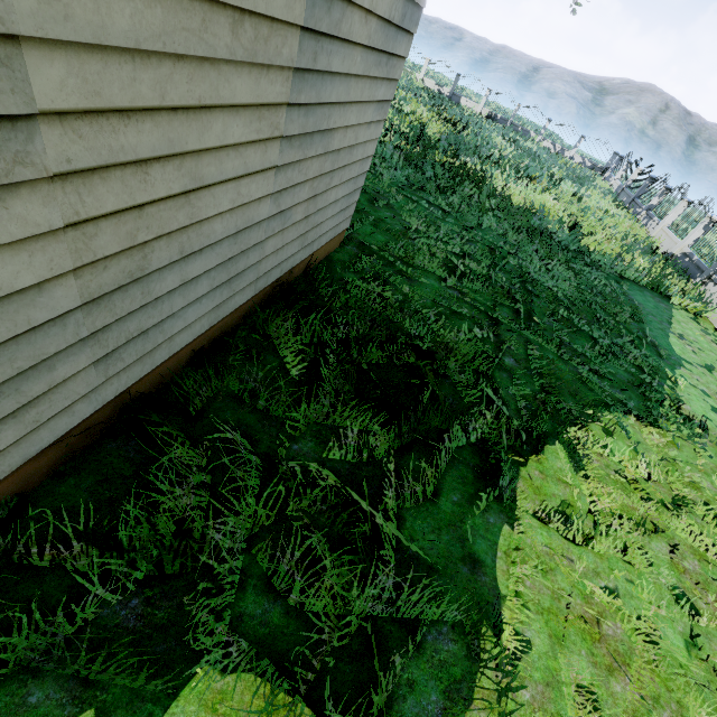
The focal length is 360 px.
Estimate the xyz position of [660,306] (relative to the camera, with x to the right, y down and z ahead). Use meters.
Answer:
(9.45, -1.63, 11.23)

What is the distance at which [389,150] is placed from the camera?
39.8 feet

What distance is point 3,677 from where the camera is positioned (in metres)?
1.96

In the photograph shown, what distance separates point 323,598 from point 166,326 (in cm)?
247

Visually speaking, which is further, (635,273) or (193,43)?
(635,273)

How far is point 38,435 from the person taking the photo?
2.34 meters

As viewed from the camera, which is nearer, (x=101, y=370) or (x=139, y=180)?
(x=139, y=180)

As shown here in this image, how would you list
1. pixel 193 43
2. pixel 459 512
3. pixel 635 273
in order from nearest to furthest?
pixel 193 43 < pixel 459 512 < pixel 635 273

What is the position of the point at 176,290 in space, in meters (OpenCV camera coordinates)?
(-1.47, -0.55, 2.89)

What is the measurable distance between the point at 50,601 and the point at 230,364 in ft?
7.52

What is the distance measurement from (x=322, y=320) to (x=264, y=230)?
1596mm

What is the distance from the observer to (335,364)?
165 inches

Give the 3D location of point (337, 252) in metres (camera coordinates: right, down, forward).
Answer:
(-0.38, -1.92, 6.51)

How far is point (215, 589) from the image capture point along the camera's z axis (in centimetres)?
239

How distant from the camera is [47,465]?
2.58m

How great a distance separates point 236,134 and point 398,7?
9.39ft

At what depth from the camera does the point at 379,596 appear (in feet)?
9.39

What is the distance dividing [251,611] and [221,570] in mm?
370

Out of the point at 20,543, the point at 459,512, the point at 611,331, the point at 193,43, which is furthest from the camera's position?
the point at 611,331

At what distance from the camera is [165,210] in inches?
92.1

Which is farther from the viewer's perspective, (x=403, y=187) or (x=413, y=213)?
(x=403, y=187)

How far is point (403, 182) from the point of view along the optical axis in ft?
36.0

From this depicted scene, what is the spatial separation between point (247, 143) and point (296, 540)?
10.4 feet
